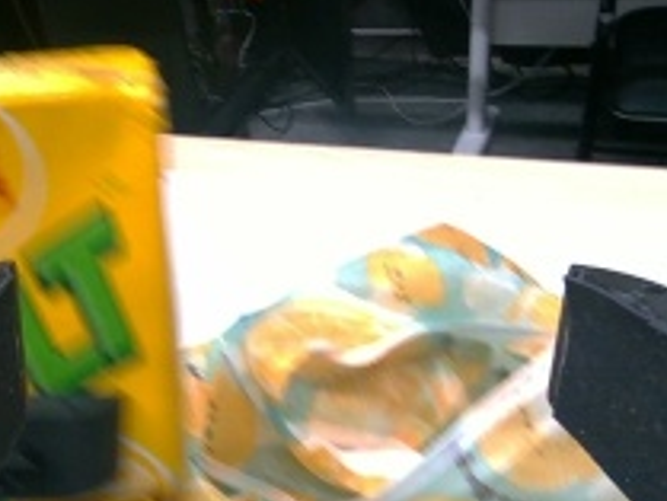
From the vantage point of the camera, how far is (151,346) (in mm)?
136

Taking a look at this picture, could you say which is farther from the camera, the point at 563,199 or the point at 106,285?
the point at 563,199

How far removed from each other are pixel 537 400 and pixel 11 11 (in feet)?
5.29

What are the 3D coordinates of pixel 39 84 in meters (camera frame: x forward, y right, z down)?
(0.117, -0.052, -0.030)

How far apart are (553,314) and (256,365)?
0.299 ft

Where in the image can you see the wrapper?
(381, 416)

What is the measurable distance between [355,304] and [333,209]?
0.25m

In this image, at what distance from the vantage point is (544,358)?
0.693ft

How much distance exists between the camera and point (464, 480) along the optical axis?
20.3cm

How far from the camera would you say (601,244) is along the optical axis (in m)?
0.42

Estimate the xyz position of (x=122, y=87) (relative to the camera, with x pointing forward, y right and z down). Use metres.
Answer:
(0.120, -0.038, -0.029)

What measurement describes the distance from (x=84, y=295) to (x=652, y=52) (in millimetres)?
1197

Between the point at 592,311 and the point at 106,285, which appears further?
the point at 106,285

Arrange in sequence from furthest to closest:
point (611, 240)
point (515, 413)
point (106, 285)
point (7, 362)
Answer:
point (611, 240)
point (515, 413)
point (106, 285)
point (7, 362)

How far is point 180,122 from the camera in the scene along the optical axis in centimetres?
175.7

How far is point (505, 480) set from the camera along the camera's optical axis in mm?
203

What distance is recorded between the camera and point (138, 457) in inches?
5.64

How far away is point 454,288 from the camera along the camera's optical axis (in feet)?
0.74
